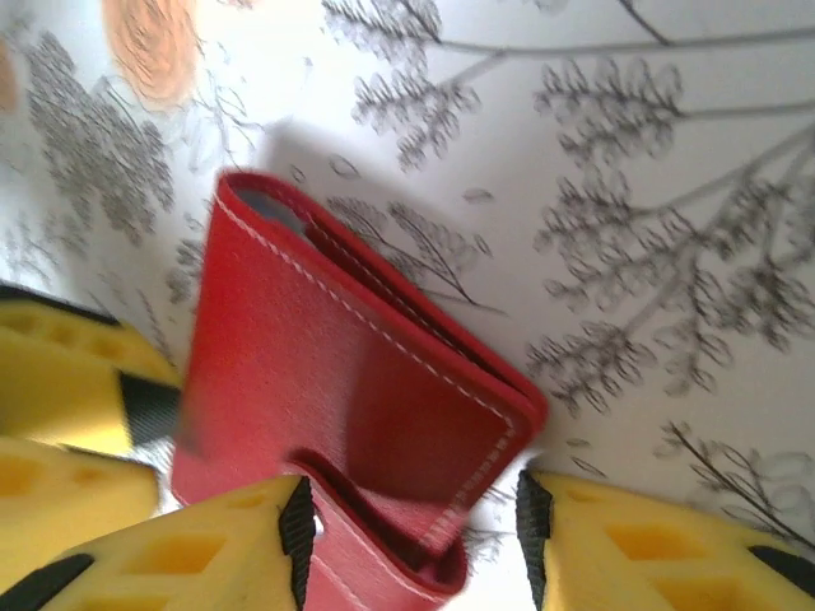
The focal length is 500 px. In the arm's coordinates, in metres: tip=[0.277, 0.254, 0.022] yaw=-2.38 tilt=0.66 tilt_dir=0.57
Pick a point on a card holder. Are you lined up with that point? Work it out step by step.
Card holder: pixel (344, 395)
Spot straight below the gripper: (417, 494)
Error right in the image ~ -0.013 m
Error up in the image ~ 0.018 m
Image right, in the arm's axes = (cos(yaw), sin(yaw)) = (cos(-2.38), sin(-2.38)) = (-0.724, -0.690)
Image up, in the arm's axes = (-sin(yaw), cos(yaw)) = (0.690, -0.724)
Move = error right * image right + error up * image up = -0.013 * (-0.724, -0.690) + 0.018 * (0.690, -0.724) = (0.022, -0.004) m
Target = tip + move = (0.277, 0.254) + (0.022, -0.004) = (0.299, 0.250) m
Length of the move = sqrt(0.022**2 + (-0.004)**2) = 0.022 m
Lined up (within 0.02 m)? 0.022 >= 0.02, so no
